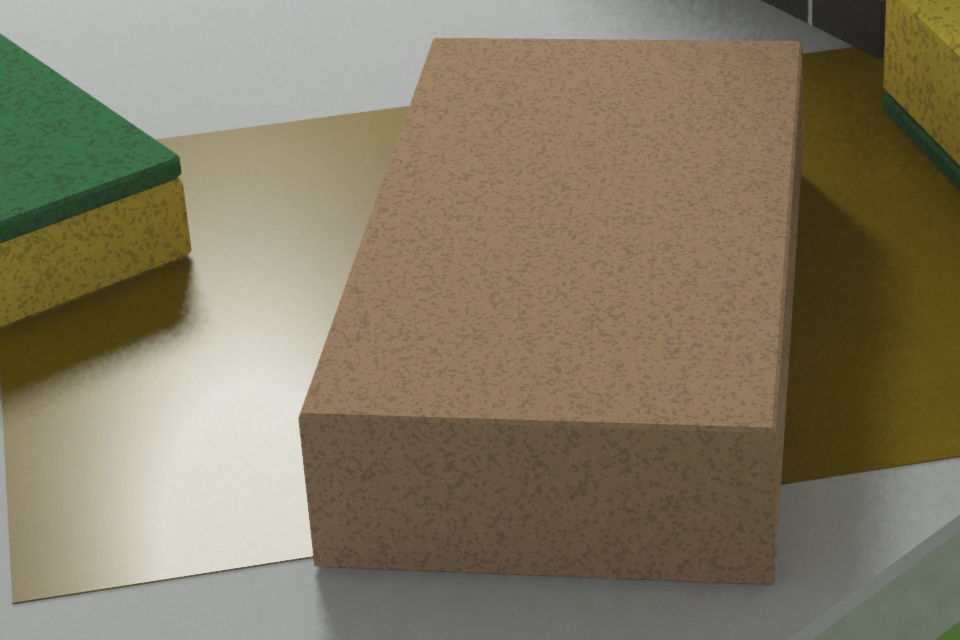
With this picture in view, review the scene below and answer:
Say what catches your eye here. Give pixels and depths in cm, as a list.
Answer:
- box (569, 318): 55.5 cm

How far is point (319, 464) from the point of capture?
1.752 feet

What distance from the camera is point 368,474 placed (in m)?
0.53

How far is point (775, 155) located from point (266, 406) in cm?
13.6

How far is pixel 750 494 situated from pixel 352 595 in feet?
0.29

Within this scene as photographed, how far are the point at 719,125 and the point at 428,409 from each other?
14.1cm

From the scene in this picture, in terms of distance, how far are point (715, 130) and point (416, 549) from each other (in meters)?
0.15

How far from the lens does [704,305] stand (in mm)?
557

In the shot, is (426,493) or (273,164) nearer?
(426,493)

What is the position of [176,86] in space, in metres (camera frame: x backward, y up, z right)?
(-0.758, 0.069, -0.090)

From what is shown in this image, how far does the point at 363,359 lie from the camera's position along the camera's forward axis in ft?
1.79

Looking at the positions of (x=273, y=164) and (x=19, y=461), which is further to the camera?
(x=273, y=164)

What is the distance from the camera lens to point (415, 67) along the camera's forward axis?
0.76 meters

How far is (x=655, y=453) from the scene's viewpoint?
52.1 cm

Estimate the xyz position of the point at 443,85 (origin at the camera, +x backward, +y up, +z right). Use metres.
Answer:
(-0.657, 0.060, -0.009)

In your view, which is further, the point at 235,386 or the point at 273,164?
the point at 273,164

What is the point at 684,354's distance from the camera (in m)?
0.54

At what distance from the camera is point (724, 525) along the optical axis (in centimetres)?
52.8
